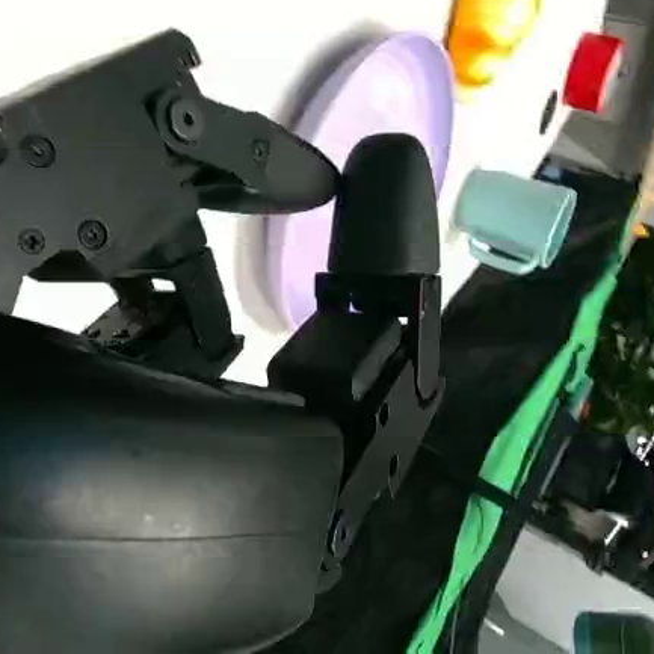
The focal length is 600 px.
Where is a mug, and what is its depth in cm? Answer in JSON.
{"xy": [514, 221], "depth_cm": 54.7}
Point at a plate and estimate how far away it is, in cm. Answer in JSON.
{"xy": [387, 95], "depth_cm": 37.0}
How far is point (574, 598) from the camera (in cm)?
161.4
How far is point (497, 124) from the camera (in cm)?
58.6
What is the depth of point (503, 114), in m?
0.588
